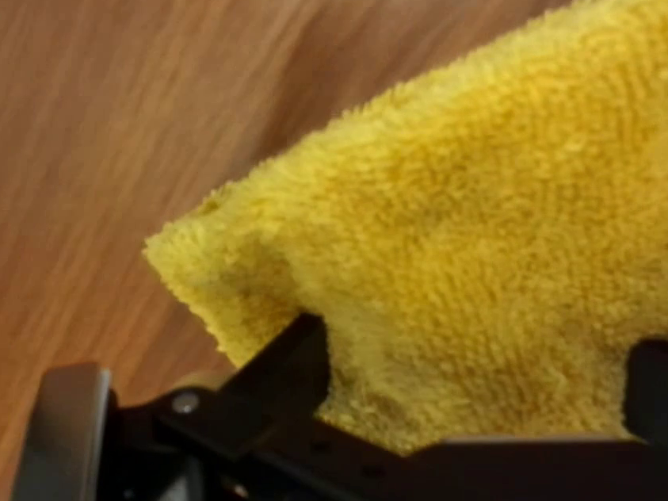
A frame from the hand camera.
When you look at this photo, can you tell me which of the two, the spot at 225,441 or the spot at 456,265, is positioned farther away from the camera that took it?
Probably the spot at 456,265.

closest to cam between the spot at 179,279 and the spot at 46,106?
I'd say the spot at 179,279.

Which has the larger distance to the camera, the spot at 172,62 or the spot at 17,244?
It's the spot at 17,244.

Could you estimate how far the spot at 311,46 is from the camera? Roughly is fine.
Roughly 144 millimetres.

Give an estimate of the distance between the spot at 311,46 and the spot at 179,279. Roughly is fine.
Best guess: 66 millimetres.

